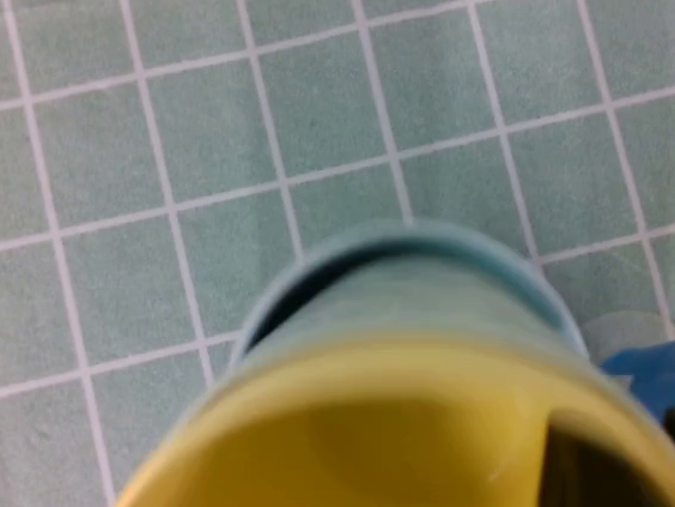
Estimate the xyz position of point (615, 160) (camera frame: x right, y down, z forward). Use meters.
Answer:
(0.100, -0.034, 0.264)

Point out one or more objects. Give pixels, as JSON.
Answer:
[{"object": "yellow cup", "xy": [356, 444]}]

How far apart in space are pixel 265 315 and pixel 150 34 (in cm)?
10.9

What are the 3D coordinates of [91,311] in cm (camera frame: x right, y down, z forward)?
(-8.6, 2.0, 25.2)

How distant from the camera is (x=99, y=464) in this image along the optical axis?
0.813 ft

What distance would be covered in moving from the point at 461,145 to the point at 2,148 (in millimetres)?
163

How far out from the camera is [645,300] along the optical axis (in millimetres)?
259

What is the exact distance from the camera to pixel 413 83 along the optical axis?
0.866 ft

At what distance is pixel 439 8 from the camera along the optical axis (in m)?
0.27

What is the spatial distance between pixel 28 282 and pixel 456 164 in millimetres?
157

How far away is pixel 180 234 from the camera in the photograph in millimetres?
255

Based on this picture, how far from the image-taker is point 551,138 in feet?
0.87

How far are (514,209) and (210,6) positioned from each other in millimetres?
132

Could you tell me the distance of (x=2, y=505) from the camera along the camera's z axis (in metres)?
0.24

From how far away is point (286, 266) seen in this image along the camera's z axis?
256 millimetres
